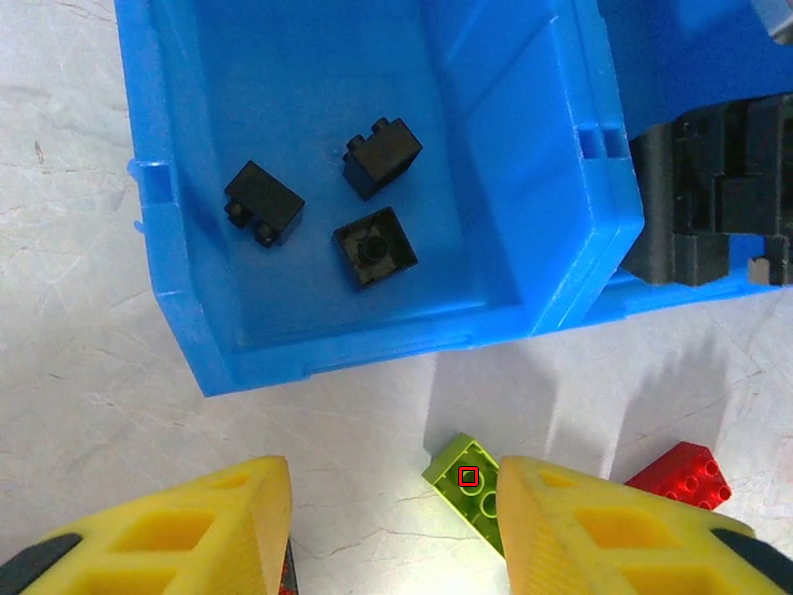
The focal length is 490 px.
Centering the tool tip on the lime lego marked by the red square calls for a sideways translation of 4.0 centimetres right.
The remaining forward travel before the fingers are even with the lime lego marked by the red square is 11.6 centimetres.
